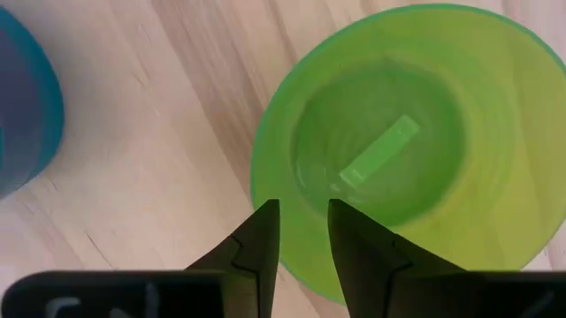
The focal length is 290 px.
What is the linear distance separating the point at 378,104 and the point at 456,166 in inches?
2.18

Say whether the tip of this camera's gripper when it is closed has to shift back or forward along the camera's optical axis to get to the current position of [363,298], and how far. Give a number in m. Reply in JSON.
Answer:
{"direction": "back", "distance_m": 0.035}

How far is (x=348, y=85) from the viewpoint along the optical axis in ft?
0.463

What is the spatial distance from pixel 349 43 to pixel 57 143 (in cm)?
16.2

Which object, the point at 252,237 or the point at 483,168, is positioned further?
the point at 483,168

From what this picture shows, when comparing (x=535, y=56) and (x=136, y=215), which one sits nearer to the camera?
(x=535, y=56)

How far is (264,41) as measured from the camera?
13.8 centimetres

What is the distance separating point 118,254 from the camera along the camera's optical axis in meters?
0.173

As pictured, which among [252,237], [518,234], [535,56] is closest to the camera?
[252,237]

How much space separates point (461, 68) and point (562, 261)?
0.430ft

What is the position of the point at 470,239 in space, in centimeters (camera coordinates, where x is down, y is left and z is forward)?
(4.4, -10.6, 15.7)

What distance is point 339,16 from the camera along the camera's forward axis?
0.442ft

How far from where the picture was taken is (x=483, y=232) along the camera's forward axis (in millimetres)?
156

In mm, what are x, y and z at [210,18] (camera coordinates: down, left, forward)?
(-68, 33, 136)

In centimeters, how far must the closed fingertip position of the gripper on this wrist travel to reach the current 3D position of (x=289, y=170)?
4.7

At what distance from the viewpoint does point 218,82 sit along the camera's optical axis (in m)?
0.144

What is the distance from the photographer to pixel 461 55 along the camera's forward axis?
0.134 meters

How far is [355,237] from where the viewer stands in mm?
78

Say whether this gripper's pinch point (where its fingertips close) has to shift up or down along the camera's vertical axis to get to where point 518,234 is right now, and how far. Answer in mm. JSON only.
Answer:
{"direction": "down", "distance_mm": 22}

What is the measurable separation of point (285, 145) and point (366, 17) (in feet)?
0.238

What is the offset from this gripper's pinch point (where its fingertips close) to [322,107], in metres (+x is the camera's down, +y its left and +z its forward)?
(-0.045, -0.011, 0.036)

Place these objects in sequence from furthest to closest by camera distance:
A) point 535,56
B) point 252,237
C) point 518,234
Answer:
1. point 518,234
2. point 535,56
3. point 252,237

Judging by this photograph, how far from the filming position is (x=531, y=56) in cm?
13.2

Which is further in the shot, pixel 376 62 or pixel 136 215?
pixel 136 215

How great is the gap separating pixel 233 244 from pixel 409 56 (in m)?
0.121

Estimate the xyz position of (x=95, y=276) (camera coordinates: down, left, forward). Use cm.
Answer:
(1.4, 2.3, 3.5)

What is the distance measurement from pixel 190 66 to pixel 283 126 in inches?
2.18
